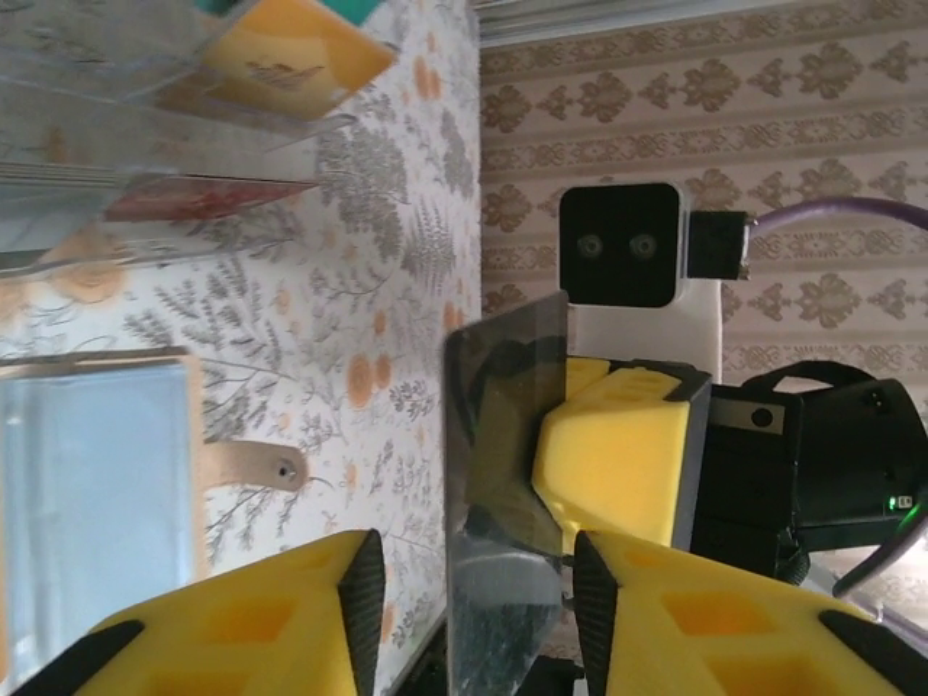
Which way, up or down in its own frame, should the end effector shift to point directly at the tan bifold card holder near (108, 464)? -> down
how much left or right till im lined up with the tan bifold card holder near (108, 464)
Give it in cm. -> left by 13.1
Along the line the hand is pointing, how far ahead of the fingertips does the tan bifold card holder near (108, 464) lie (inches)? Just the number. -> 3.6
